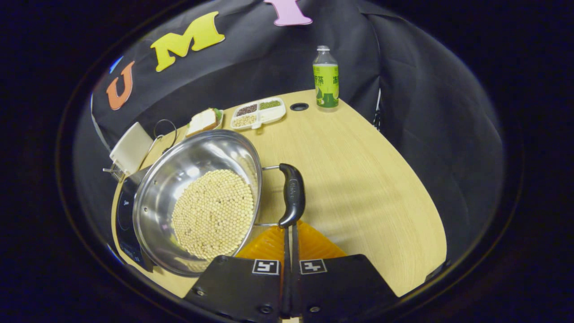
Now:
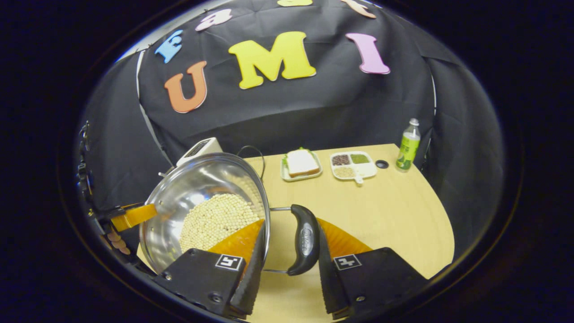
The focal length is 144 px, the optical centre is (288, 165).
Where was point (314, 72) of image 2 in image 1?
[222, 38]
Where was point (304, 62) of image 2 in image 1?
[213, 32]
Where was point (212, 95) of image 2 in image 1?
[136, 85]
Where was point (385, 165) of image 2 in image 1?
[305, 107]
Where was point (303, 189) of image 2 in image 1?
hidden
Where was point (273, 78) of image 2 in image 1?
[184, 54]
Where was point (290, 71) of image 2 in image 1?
[199, 43]
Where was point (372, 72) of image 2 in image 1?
[289, 24]
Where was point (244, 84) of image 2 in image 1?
[159, 67]
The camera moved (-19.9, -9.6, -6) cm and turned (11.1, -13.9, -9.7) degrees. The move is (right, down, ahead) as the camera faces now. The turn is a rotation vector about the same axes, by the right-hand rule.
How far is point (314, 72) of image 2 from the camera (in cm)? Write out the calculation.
Same point in image 1: (222, 38)
Lens distortion: too large to triangulate
Estimated depth: about 51.6 cm
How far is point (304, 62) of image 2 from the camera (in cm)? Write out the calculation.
Same point in image 1: (213, 32)
Lens distortion: too large to triangulate
Estimated depth: about 48.8 cm
